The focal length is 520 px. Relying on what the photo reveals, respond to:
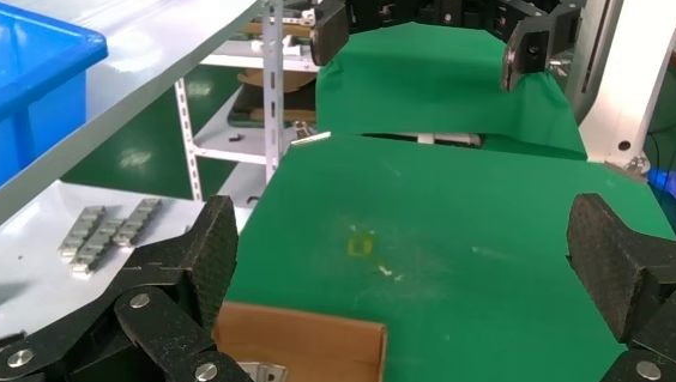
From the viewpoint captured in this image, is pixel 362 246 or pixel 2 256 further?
pixel 2 256

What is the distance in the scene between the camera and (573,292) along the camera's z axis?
0.629 m

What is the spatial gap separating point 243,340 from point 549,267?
1.285 feet

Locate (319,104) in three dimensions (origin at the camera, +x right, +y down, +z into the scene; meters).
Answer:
(-0.048, -0.233, 1.404)

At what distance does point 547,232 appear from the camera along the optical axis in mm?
717

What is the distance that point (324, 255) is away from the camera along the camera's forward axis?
0.675 metres

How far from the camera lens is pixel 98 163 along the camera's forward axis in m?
2.254

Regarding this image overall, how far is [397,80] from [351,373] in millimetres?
939

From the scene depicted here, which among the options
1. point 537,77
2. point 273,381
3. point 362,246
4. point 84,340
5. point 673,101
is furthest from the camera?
point 673,101

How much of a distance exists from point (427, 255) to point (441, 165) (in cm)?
21.3

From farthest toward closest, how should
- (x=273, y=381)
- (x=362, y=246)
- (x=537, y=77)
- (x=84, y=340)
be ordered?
(x=537, y=77), (x=362, y=246), (x=273, y=381), (x=84, y=340)

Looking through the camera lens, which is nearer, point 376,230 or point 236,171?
point 376,230

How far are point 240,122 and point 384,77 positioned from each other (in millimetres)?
743

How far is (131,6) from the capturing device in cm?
57.1

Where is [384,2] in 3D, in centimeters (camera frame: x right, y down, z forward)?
(2.9, -11.6, 31.8)

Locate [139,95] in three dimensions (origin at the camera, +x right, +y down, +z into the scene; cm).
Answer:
(-15.9, -7.8, 42.6)

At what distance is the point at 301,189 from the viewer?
788mm

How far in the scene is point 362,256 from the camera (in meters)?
0.675

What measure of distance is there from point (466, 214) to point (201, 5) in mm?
446

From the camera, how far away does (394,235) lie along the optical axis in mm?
707

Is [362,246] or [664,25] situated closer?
[362,246]

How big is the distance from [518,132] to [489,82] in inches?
6.24

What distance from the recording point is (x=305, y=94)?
1.750 meters
